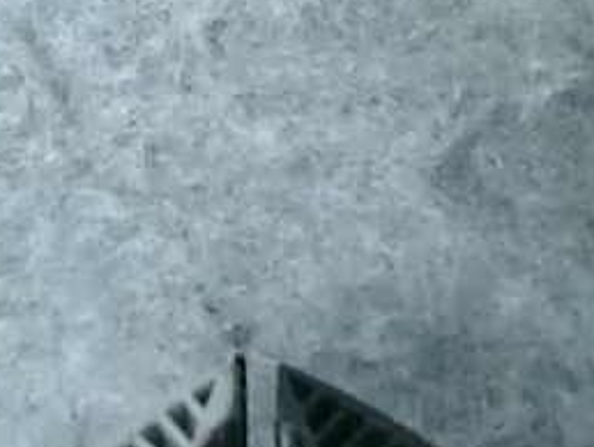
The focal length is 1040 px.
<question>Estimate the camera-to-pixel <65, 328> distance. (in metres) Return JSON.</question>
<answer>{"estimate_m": 0.152}</answer>
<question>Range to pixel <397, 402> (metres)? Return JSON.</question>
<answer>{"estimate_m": 0.145}</answer>
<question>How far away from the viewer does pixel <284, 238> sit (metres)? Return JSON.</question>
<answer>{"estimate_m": 0.152}</answer>
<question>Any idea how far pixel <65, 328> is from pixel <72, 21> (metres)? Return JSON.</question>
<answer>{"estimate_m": 0.047}</answer>
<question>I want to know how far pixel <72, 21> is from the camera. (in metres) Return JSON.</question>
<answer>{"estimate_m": 0.163}</answer>
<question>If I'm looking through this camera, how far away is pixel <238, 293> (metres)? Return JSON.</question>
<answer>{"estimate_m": 0.151}</answer>
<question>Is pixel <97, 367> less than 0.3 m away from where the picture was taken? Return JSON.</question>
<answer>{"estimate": true}</answer>
